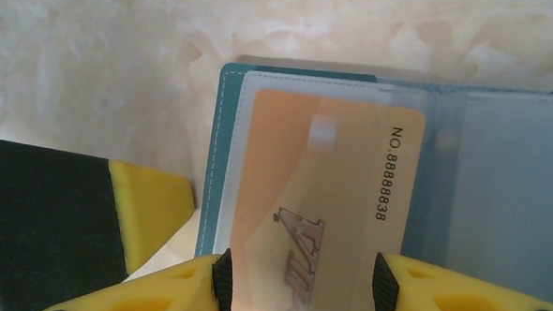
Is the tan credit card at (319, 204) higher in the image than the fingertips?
yes
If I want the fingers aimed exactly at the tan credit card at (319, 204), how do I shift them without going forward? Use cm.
0.5 centimeters to the right, 0.8 centimeters up
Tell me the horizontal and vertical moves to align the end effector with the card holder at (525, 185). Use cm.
5.3 centimeters to the right, 2.3 centimeters up
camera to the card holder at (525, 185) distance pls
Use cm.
roughly 8.7 centimeters
